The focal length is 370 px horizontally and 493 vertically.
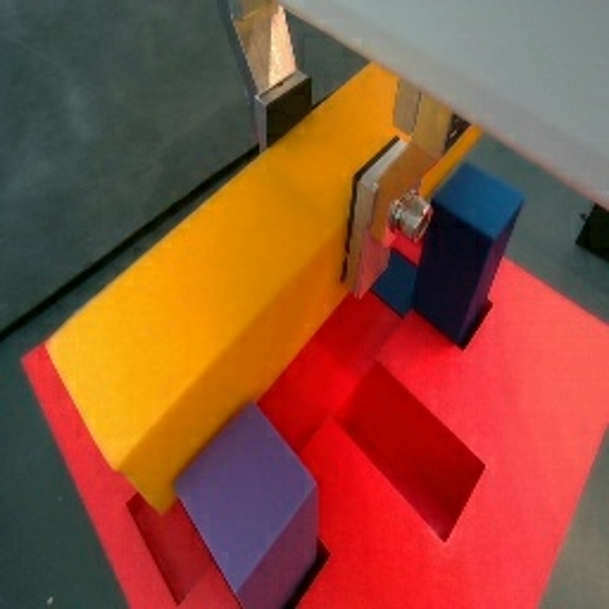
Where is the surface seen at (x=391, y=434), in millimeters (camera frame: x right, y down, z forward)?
(52, 53, 206)

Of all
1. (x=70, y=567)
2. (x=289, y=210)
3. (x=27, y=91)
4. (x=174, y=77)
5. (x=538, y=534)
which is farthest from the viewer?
(x=174, y=77)

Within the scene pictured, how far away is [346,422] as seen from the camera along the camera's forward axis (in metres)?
0.213

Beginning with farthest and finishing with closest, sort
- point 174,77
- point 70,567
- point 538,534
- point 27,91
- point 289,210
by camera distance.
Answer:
point 174,77
point 27,91
point 70,567
point 538,534
point 289,210

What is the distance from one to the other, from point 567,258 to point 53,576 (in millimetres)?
384

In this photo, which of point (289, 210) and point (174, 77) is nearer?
point (289, 210)

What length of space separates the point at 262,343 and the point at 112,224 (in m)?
0.259

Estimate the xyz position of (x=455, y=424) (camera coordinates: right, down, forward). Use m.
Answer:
(0.073, 0.041, 0.171)

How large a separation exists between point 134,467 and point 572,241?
0.349 m

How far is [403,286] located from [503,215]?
0.249 ft

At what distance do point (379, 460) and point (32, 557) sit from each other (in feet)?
0.639

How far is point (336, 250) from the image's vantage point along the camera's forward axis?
120 mm

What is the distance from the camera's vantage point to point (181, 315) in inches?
3.89

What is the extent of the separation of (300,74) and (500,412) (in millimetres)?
143

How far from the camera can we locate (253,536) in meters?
0.098

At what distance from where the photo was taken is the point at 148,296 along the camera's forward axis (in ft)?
0.332

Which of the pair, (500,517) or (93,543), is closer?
(500,517)

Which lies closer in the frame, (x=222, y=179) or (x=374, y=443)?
(x=374, y=443)

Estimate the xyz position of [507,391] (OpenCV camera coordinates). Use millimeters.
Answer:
(102, 31, 179)

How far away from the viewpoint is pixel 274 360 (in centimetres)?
12.0

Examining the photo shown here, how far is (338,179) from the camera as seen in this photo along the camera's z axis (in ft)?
0.409

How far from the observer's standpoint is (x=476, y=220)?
0.157m

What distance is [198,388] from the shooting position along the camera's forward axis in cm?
9.3
